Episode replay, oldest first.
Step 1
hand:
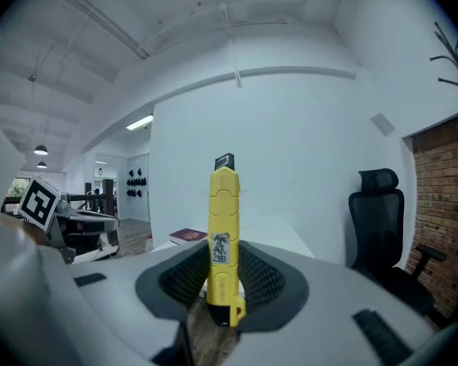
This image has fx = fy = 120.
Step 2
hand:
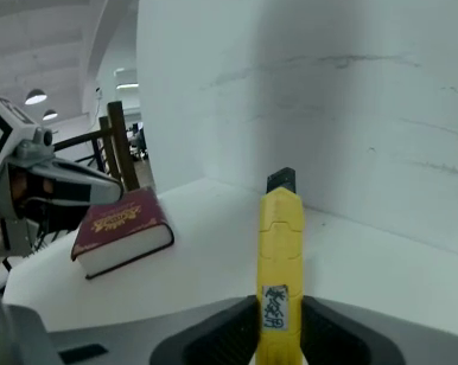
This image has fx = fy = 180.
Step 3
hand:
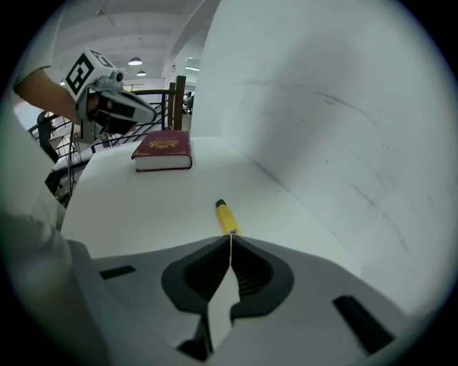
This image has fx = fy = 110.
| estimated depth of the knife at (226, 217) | 8 in |
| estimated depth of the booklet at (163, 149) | 11 in |
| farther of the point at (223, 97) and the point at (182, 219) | the point at (223, 97) |
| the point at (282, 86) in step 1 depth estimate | 35 in |
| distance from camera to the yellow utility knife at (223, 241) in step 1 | 4 in |
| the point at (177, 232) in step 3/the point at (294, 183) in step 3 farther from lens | the point at (294, 183) in step 3 |
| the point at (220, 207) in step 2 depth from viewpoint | 16 in |
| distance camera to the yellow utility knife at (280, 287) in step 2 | 4 in |
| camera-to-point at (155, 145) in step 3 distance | 11 in |
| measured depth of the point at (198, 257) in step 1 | 3 in |
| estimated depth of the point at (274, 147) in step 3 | 13 in |
